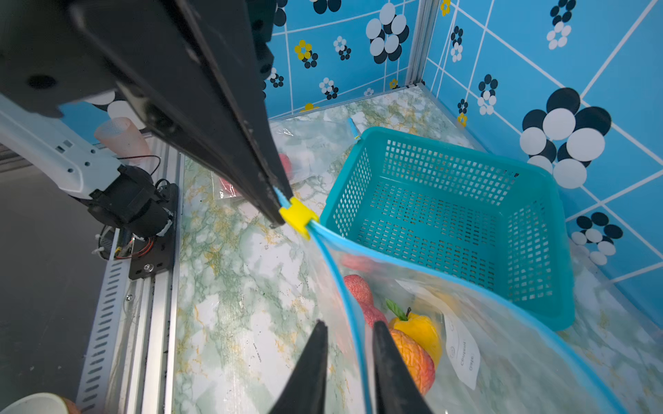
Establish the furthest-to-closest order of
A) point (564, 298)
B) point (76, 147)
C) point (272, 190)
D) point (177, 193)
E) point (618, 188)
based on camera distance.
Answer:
1. point (177, 193)
2. point (618, 188)
3. point (76, 147)
4. point (564, 298)
5. point (272, 190)

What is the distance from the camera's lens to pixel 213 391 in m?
0.329

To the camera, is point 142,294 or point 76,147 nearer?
point 76,147

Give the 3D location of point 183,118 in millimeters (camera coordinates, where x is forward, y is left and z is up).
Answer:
(75, 52, 25)

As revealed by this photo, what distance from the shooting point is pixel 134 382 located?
0.334 metres

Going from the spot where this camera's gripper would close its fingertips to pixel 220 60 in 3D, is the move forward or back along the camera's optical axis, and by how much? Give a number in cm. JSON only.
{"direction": "back", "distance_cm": 1.9}

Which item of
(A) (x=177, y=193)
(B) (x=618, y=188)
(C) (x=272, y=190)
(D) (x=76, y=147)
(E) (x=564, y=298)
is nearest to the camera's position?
(C) (x=272, y=190)

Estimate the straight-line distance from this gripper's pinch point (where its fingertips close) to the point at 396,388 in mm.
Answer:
34

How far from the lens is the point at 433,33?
2.074ft

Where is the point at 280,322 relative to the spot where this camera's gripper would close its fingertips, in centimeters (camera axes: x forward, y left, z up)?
(28.3, 10.6, -13.3)

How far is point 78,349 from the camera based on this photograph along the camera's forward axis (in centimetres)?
35.7

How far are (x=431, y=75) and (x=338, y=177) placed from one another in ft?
1.622

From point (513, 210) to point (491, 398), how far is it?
0.292m

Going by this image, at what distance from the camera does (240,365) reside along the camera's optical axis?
13.62 inches

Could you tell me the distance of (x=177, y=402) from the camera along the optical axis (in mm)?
323

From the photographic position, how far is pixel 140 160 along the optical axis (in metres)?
0.561

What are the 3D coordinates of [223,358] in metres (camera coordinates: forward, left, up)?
(0.350, 0.184, -0.221)

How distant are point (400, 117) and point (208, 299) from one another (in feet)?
2.025

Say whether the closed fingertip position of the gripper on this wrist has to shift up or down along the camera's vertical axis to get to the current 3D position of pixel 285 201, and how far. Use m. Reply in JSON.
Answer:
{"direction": "up", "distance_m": 0.051}

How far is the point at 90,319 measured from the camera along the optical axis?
38.0cm

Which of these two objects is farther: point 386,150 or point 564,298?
point 386,150

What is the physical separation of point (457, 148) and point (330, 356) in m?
0.407

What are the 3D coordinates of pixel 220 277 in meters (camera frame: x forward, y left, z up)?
(0.417, 0.224, -0.127)

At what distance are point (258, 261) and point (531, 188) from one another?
51.2 centimetres

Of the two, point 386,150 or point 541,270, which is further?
point 386,150

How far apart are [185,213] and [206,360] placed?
0.278m

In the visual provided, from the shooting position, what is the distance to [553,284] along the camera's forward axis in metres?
0.312
